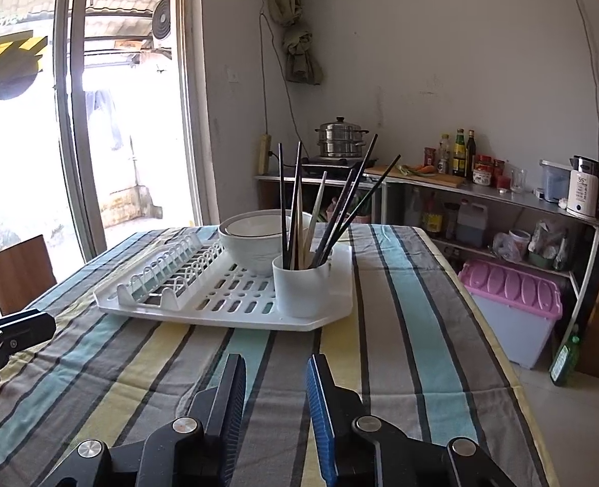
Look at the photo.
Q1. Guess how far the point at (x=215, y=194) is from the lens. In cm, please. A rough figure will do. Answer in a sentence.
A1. It's 160 cm away.

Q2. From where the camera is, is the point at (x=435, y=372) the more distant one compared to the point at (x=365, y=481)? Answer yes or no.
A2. Yes

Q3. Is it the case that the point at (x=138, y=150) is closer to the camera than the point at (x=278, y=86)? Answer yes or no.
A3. No

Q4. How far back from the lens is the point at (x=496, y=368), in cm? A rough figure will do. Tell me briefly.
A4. 28 cm from the camera.

